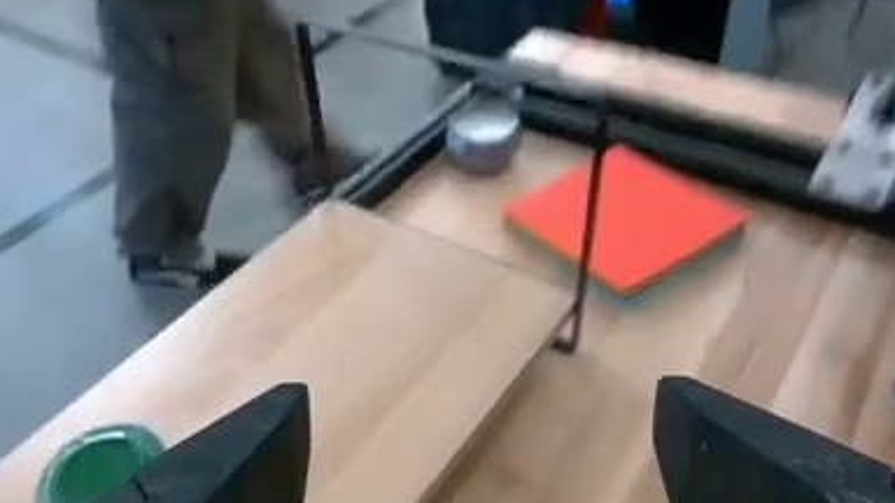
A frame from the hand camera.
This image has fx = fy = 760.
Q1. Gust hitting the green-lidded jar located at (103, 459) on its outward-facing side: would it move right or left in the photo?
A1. right

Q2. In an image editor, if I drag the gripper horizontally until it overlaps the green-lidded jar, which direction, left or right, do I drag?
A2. left

